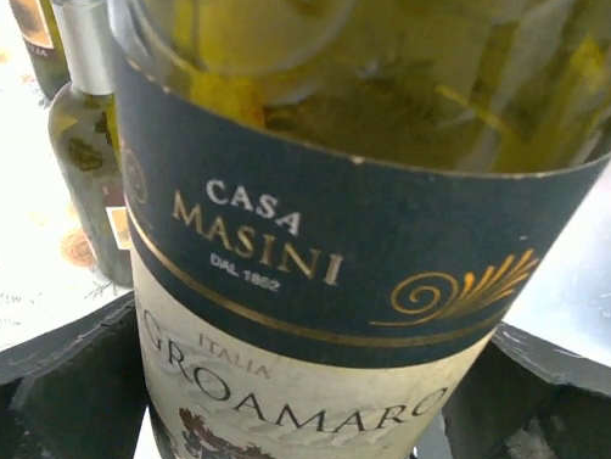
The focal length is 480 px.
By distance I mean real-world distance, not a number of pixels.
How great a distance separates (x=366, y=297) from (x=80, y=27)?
218 millimetres

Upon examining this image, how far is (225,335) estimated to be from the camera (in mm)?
73

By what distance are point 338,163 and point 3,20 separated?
26.84 inches

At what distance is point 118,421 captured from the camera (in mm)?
111

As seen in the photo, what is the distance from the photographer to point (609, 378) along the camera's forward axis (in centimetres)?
7.9

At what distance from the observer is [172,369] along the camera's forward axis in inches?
3.41

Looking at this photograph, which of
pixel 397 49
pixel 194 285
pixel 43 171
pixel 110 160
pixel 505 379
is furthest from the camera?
pixel 43 171

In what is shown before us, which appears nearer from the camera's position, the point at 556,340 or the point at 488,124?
the point at 488,124

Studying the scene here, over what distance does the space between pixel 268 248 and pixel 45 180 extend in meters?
0.486

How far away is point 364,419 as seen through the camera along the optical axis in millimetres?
82

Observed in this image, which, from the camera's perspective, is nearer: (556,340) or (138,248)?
(138,248)

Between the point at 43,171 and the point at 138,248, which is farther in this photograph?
the point at 43,171

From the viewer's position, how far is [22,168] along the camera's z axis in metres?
0.472

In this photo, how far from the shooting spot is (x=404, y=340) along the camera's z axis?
69 millimetres

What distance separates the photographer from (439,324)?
0.225 ft

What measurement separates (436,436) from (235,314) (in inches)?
16.10

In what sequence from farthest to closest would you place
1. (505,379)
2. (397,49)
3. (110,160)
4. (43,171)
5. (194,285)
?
(43,171) → (110,160) → (505,379) → (194,285) → (397,49)

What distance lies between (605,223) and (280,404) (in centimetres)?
63.5

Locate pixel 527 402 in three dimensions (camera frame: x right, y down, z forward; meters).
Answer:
(0.039, 0.031, 0.084)

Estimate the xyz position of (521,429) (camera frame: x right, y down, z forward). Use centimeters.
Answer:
(3.9, 3.6, 8.6)

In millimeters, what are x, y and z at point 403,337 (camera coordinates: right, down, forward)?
(14, 16, 69)

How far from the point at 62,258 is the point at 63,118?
0.208m

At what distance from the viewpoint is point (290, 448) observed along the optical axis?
0.288 ft
